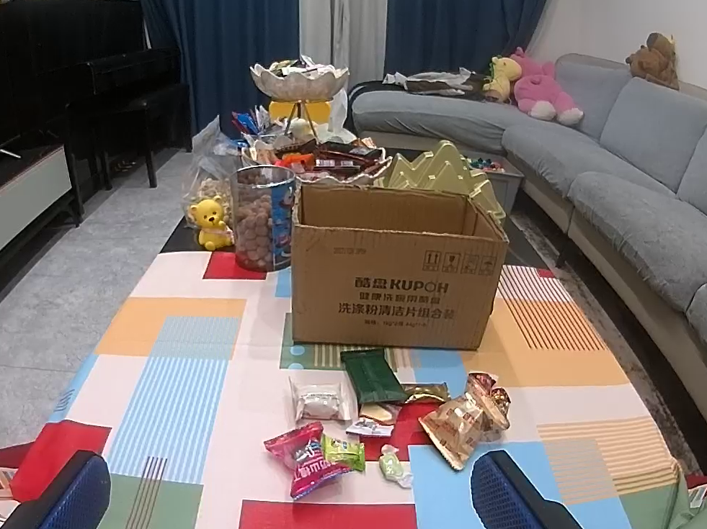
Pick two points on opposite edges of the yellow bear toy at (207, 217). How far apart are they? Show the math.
Real span ≈ 8.5 cm
Edge pixels: (202, 200), (218, 248)
Span in the image = √((218 - 202)² + (248 - 200)²) = 51 px
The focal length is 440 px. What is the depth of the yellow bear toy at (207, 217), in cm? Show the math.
Depth = focal length · real span / span in the image = 440 · 8.5 / 51 = 73.3 cm
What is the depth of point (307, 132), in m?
1.105
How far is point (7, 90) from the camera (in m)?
1.456
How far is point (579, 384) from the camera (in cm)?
46.7
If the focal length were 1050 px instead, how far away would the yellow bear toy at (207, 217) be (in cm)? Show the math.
Depth = focal length · real span / span in the image = 1050 · 8.5 / 51 = 175.0 cm
